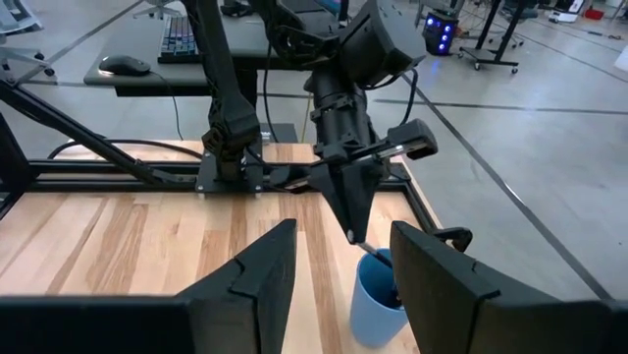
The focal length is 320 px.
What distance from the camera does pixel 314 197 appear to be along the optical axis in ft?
2.13

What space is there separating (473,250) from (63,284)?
1850 mm

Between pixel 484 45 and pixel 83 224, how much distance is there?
17.999ft

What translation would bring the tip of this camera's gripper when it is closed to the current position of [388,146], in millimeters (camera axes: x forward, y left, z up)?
(201, -61, 50)

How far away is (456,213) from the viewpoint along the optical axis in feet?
6.61

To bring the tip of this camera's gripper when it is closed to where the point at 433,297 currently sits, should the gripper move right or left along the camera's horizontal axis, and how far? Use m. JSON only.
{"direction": "right", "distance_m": 0.018}

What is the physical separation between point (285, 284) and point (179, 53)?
99.4 centimetres

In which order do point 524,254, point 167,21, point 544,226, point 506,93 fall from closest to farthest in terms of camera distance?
point 167,21
point 524,254
point 544,226
point 506,93

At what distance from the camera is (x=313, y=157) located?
75.7 centimetres

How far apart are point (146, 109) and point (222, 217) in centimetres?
230.8

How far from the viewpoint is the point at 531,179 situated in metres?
2.41

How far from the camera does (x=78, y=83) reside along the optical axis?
267.1cm

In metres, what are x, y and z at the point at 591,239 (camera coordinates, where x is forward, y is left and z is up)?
(1.981, -1.729, -0.379)

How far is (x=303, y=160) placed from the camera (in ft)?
2.43

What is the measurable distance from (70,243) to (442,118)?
3082 millimetres

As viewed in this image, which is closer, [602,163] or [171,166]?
[171,166]

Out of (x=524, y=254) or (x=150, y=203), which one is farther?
(x=524, y=254)

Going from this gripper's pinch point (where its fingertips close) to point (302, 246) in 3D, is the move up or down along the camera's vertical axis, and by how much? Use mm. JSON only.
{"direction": "down", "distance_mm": 97}

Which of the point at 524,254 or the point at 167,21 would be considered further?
the point at 524,254

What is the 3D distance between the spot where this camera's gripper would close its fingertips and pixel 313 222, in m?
0.49

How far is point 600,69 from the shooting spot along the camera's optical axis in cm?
487.0

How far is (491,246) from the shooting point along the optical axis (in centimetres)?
183.2

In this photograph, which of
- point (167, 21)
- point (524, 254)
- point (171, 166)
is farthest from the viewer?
point (524, 254)

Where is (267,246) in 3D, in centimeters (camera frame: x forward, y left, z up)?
(8.3, 1.2, -1.7)

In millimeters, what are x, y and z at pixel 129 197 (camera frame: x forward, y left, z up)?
(589, 344, -34)

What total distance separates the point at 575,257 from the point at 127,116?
3113 mm

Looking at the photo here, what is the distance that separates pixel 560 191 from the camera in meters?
2.33
